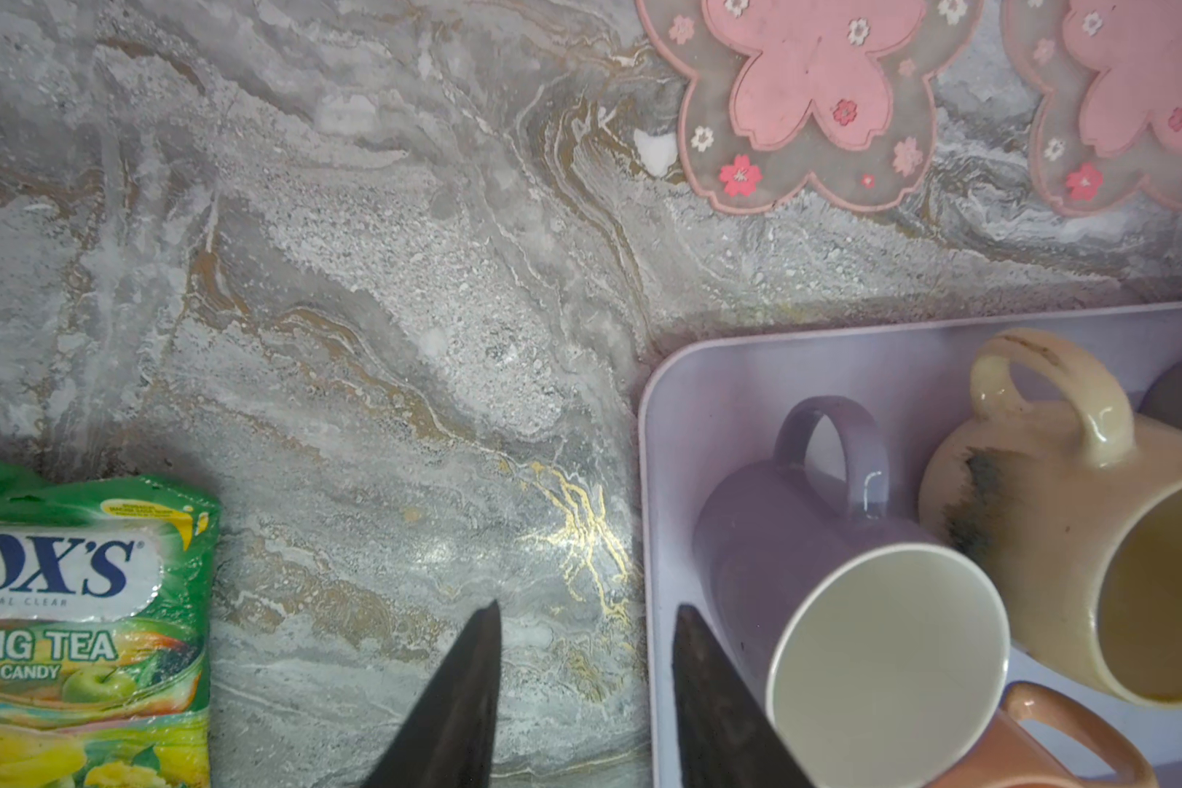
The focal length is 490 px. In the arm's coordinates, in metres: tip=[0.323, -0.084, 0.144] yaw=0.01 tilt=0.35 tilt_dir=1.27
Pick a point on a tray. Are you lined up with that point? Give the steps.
Tray: at (721, 394)
Going straight down, the gripper lands at: (550, 427)
Gap right in the picture ≈ 0.080 m
Gap up in the picture ≈ 0.012 m
Picture right, in the arm's axes = (cos(yaw), sin(yaw)) = (cos(0.01), sin(0.01)) = (1.000, 0.010)
Picture up, in the arm's axes = (-sin(yaw), cos(yaw)) = (-0.010, 1.000)
Move = gap right * picture right + gap up * picture up = 0.080 * (1.000, 0.010) + 0.012 * (-0.010, 1.000) = (0.080, 0.013) m
New position = tip + move = (0.323, -0.084) + (0.080, 0.013) = (0.403, -0.071) m
Distance to move = sqrt(0.080^2 + 0.013^2) = 0.081 m
Lined up (within 0.02 m)? 0.081 >= 0.02, so no
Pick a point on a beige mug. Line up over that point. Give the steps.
Beige mug: at (1148, 546)
Going straight down, the gripper lands at: (550, 427)
Gap right in the picture ≈ 0.244 m
Gap up in the picture ≈ -0.040 m
Picture right, in the arm's axes = (cos(yaw), sin(yaw)) = (cos(0.01), sin(0.01)) = (1.000, 0.010)
Picture up, in the arm's axes = (-sin(yaw), cos(yaw)) = (-0.010, 1.000)
Move = gap right * picture right + gap up * picture up = 0.244 * (1.000, 0.010) + (-0.040) * (-0.010, 1.000) = (0.244, -0.038) m
New position = tip + move = (0.323, -0.084) + (0.244, -0.038) = (0.567, -0.122) m
Distance to move = sqrt(0.244^2 + (-0.038)^2) = 0.247 m
Lined up already (within 0.02 m)? 0.247 >= 0.02, so no
